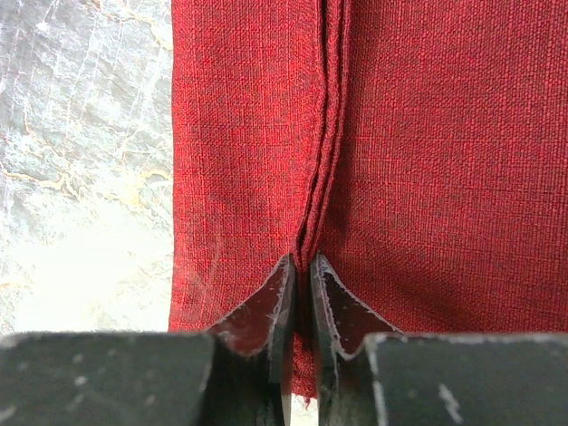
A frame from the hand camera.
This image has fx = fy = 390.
Operator: How far is the red napkin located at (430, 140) from where the fingertips are? (in inches)
Robot: 2.5 inches.
